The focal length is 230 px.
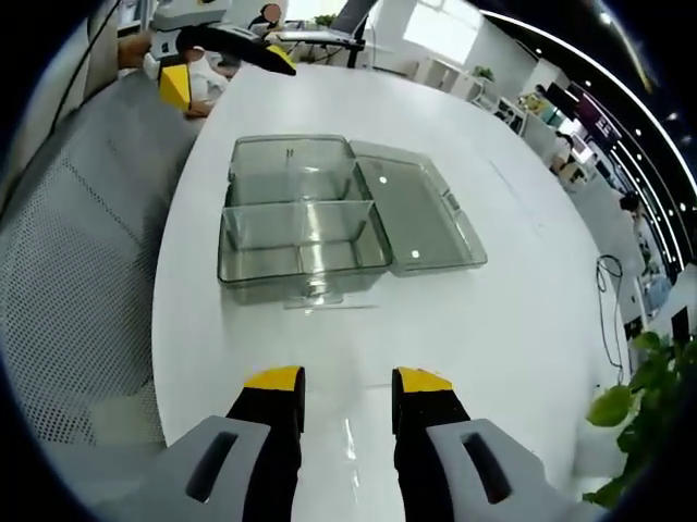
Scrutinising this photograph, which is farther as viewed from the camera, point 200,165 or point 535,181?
point 535,181

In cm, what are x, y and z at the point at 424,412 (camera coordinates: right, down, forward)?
(2.7, 5.3, 6.8)

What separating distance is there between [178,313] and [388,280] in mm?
185

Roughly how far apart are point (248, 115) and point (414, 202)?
309 mm

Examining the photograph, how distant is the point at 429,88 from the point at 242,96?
72.9cm

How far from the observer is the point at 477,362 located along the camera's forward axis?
0.598 feet

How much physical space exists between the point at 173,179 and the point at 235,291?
0.205 metres

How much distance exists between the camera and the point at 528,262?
27.5 cm

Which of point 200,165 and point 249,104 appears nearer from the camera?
point 200,165

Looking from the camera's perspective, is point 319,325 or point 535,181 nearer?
point 319,325

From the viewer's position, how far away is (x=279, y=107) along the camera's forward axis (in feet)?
1.076

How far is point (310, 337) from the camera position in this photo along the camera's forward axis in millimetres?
165

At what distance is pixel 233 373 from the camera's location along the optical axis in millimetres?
138

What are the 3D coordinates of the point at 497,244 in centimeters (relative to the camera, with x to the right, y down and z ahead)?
(20.4, -3.1, 27.1)

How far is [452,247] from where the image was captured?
0.207 m

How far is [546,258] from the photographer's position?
299 millimetres

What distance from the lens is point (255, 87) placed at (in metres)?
0.371
